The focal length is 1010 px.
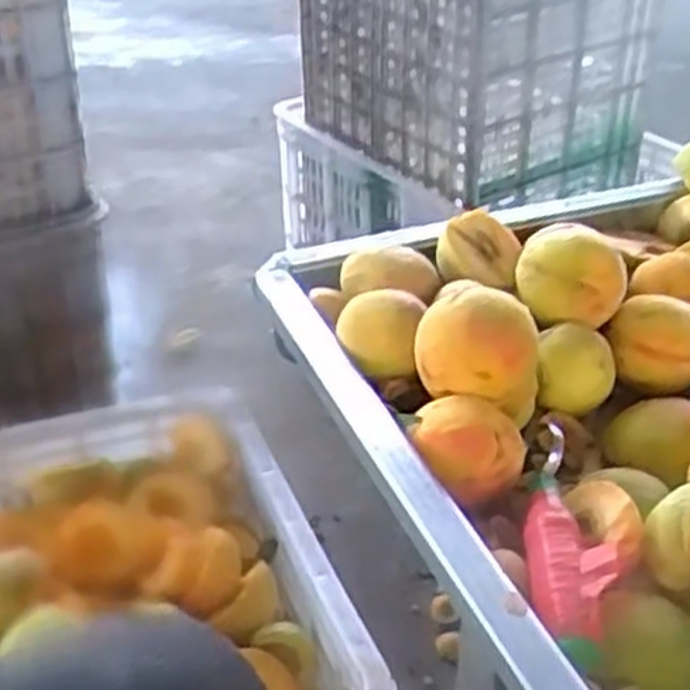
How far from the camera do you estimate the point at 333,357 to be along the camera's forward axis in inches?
21.88

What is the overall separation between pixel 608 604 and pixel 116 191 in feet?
5.234

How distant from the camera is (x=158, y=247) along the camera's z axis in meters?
1.718

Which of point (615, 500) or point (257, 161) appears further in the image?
point (257, 161)

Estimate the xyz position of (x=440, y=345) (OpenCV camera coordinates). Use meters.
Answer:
(0.049, 0.000, 0.511)

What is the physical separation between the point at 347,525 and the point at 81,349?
1.174ft

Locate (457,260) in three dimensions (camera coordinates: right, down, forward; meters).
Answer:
(0.071, -0.053, 0.637)

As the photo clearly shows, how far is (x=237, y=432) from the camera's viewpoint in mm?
800

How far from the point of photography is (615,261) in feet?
1.938

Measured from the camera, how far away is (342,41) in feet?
4.169

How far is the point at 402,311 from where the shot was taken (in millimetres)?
557

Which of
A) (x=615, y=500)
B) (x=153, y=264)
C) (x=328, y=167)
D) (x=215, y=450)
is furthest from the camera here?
(x=153, y=264)

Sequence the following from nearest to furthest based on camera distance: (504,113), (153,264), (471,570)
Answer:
(471,570), (504,113), (153,264)

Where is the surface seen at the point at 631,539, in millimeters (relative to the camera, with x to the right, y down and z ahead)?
(128, 87, 451)

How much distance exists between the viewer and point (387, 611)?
3.361ft

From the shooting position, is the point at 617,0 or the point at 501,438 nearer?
the point at 501,438

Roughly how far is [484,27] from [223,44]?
5.723 ft

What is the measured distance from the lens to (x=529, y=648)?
0.382m

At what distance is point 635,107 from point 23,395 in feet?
2.693

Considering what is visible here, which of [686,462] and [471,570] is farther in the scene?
[686,462]

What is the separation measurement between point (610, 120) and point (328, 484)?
0.575 meters

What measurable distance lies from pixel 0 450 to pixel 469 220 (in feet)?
1.314

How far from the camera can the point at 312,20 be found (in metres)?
1.339
